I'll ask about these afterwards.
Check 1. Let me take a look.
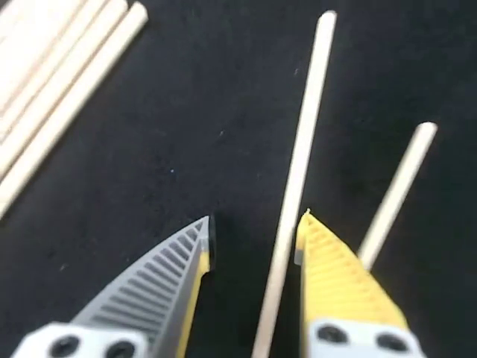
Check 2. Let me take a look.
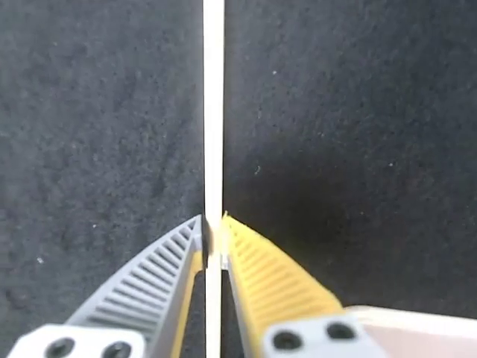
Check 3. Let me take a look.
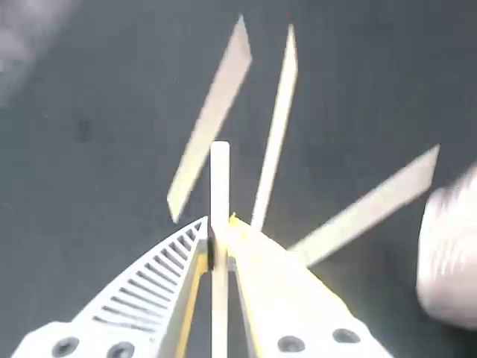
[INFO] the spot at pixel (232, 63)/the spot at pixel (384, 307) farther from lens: spot at pixel (232, 63)
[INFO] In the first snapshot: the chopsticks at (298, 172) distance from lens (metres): 0.135
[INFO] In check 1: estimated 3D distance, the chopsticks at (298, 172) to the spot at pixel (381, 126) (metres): 0.040
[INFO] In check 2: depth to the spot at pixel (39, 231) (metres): 0.123
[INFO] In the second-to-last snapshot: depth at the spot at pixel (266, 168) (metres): 0.117
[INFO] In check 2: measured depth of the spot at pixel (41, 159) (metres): 0.114
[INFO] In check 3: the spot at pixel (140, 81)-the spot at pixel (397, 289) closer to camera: spot at pixel (397, 289)
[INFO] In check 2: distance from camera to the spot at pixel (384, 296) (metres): 0.134
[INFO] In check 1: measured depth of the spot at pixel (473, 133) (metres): 0.146
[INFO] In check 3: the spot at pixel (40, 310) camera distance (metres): 0.307
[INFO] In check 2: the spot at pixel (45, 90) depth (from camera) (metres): 0.106
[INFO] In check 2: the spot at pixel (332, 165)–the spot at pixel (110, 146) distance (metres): 0.076
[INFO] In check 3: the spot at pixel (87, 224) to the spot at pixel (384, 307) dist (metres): 0.276
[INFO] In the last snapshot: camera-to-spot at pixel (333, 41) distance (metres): 0.368
